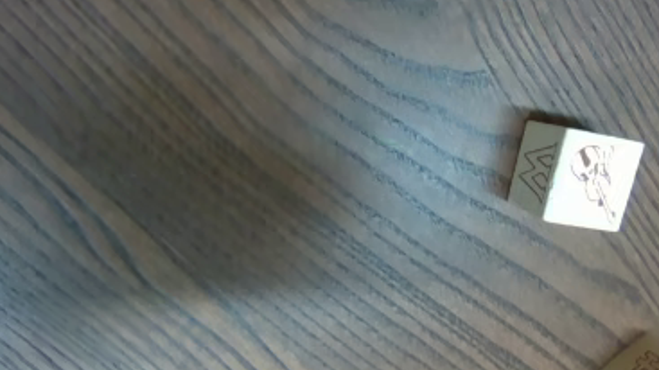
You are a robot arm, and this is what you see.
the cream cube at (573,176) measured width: 39 millimeters
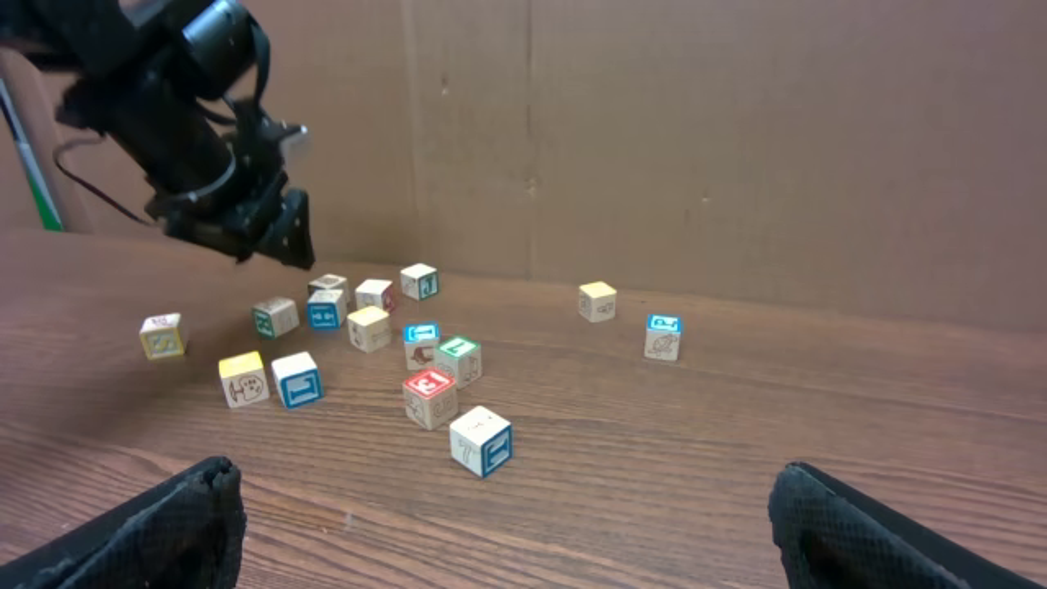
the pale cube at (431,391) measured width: 37 millimeters
